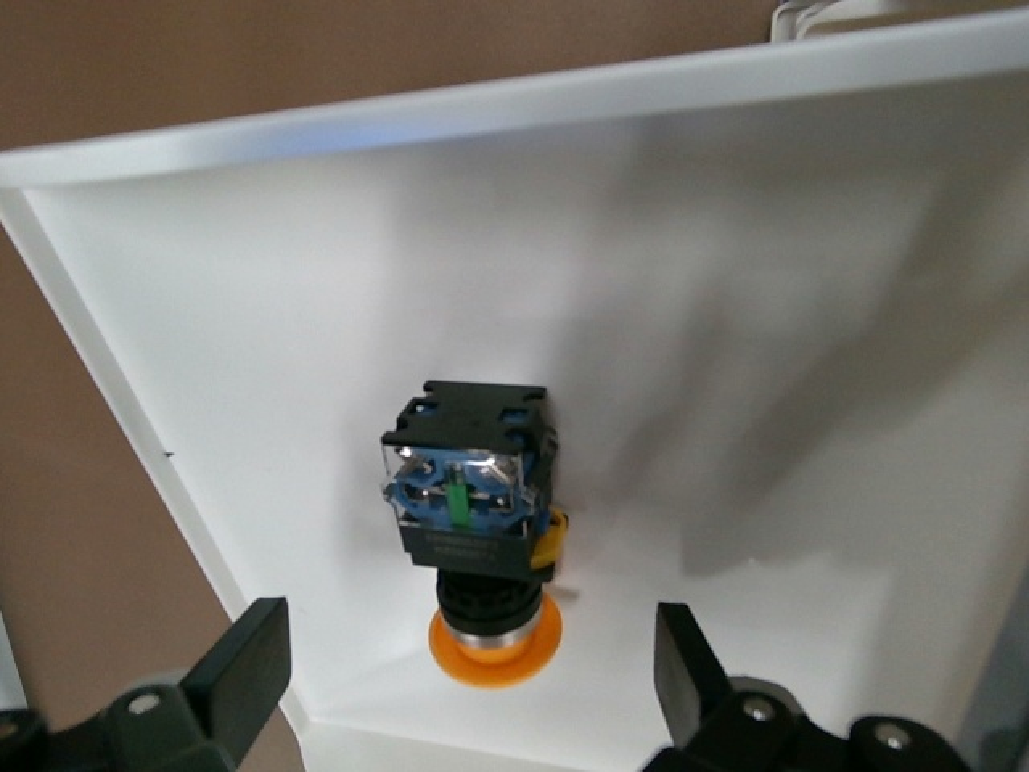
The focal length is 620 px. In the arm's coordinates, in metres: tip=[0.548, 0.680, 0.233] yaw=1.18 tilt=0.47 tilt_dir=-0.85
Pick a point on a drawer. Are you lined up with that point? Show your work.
Drawer: at (241, 306)
Spot straight below the gripper: (490, 574)
Offset right in the picture ≈ -0.079 m
Offset up in the picture ≈ 0.064 m
Picture right, in the arm's axes = (cos(yaw), sin(yaw)) = (cos(1.18), sin(1.18)) = (0.381, 0.925)
Picture up, in the arm's axes = (-sin(yaw), cos(yaw)) = (-0.925, 0.381)
Move = offset right × picture right + offset up × picture up = -0.079 × (0.381, 0.925) + 0.064 × (-0.925, 0.381) = (-0.089, -0.049) m
Target = tip + move = (0.548, 0.680) + (-0.089, -0.049) = (0.459, 0.631) m
Distance to move = √((-0.089)² + (-0.049)²) = 0.102 m
Lined up (within 0.02 m)? 0.102 ≥ 0.02, so no
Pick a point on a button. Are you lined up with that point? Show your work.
Button: at (476, 517)
Spot straight below the gripper: (490, 574)
Offset right in the picture ≈ -0.003 m
Offset up in the picture ≈ 0.020 m
Picture right, in the arm's axes = (cos(yaw), sin(yaw)) = (cos(1.18), sin(1.18)) = (0.381, 0.925)
Picture up, in the arm's axes = (-sin(yaw), cos(yaw)) = (-0.925, 0.381)
Move = offset right × picture right + offset up × picture up = -0.003 × (0.381, 0.925) + 0.020 × (-0.925, 0.381) = (-0.020, 0.005) m
Target = tip + move = (0.548, 0.680) + (-0.020, 0.005) = (0.528, 0.685) m
Distance to move = √((-0.020)² + 0.005²) = 0.021 m
Lined up (within 0.02 m)? 0.021 ≥ 0.02, so no
